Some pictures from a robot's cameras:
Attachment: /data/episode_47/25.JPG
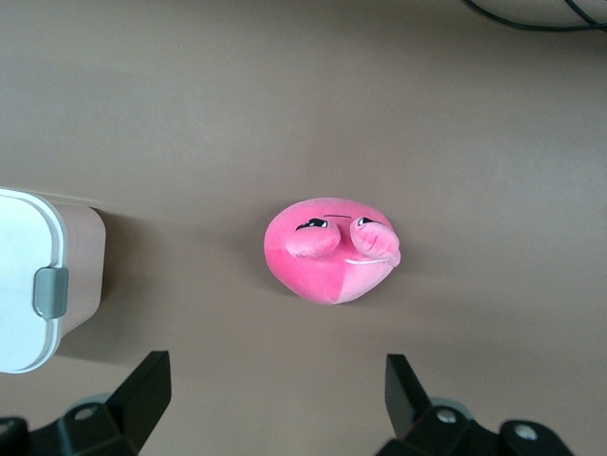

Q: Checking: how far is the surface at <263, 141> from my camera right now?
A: Roughly 57.7 cm from the viewpoint.
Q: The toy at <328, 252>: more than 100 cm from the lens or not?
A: no
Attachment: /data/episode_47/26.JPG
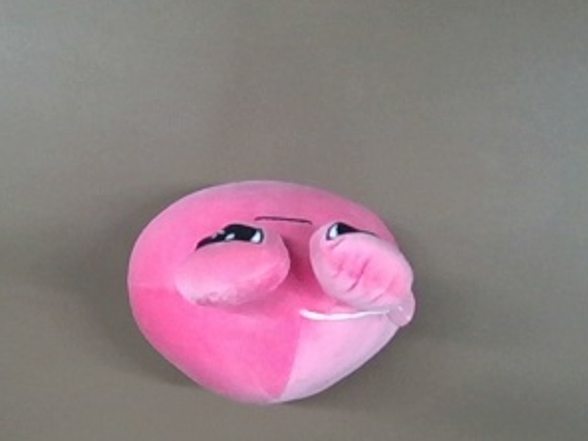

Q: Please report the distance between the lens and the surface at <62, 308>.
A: 58.1 cm, roughly.
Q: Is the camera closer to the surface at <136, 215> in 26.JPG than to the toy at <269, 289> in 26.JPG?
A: no
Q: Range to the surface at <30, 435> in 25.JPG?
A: Roughly 10.3 cm.
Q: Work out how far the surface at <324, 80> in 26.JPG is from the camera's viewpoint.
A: I'd estimate 58.1 cm.
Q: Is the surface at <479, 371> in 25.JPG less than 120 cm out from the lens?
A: yes
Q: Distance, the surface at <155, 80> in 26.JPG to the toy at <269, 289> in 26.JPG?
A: Close to 24.1 cm.
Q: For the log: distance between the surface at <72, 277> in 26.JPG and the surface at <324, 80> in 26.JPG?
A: approx 24.3 cm
